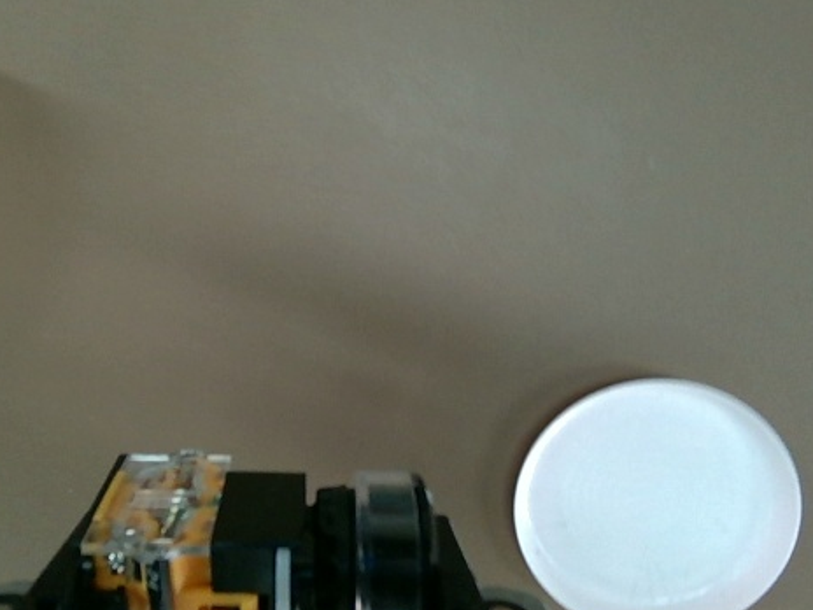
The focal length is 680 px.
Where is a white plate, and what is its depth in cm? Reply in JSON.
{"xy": [657, 503], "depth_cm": 47.1}
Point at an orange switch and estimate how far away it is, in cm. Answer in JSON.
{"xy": [212, 570], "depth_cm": 11.9}
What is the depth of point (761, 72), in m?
0.420
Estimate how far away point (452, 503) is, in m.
0.492
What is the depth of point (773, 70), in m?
0.419
